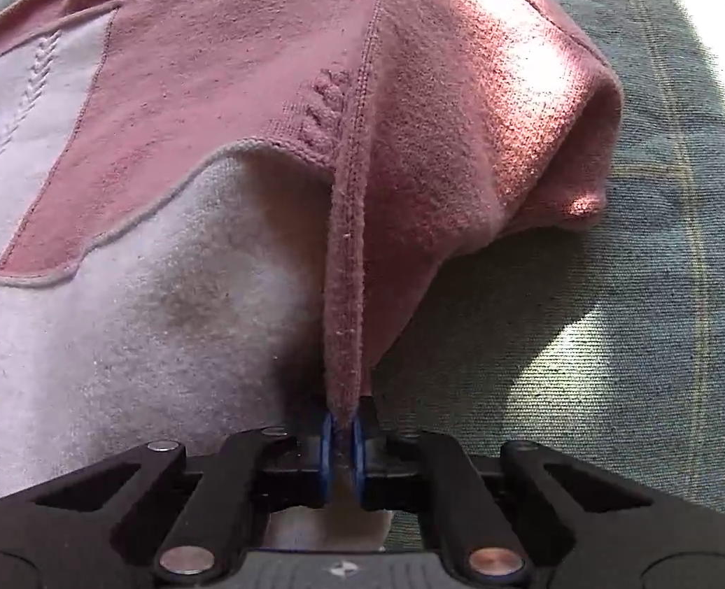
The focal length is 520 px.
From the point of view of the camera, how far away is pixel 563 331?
0.20 m

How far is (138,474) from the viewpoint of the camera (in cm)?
7.6

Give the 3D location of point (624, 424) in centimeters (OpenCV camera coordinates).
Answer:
(10.8, 5.4, 19.1)

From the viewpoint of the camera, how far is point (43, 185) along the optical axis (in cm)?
21.8

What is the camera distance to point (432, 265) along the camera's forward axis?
140mm

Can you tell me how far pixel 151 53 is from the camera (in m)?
0.25

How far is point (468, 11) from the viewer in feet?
0.48

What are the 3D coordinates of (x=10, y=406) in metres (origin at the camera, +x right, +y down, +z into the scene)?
(-0.123, 0.040, 0.150)

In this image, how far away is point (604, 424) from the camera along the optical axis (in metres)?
0.19

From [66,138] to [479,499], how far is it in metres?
0.27

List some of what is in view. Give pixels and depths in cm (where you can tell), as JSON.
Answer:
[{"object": "pink sleeve", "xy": [493, 103], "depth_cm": 14.7}, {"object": "sweater", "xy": [193, 143]}]

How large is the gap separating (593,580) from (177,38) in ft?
0.95

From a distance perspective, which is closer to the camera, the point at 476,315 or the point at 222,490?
the point at 222,490

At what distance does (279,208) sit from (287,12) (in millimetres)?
156

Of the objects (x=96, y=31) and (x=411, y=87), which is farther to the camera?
(x=96, y=31)

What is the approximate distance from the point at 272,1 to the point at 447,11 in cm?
13.7

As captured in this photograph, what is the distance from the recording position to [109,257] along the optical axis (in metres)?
0.15

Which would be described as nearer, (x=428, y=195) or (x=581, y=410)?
(x=428, y=195)
